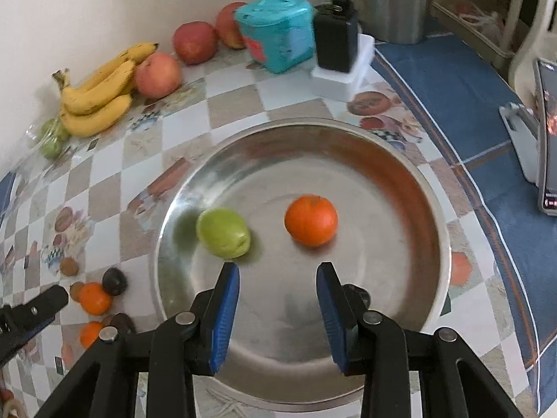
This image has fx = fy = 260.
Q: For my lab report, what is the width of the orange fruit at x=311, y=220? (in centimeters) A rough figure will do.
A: 4 cm
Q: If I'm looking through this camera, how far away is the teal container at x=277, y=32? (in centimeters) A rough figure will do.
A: 25 cm
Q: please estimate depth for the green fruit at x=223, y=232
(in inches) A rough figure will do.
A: 8 in
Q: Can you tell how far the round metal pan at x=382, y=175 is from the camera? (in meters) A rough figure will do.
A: 0.20 m
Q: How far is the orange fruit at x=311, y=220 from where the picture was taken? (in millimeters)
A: 187 mm
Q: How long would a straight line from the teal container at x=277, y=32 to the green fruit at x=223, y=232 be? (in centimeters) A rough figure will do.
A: 23 cm
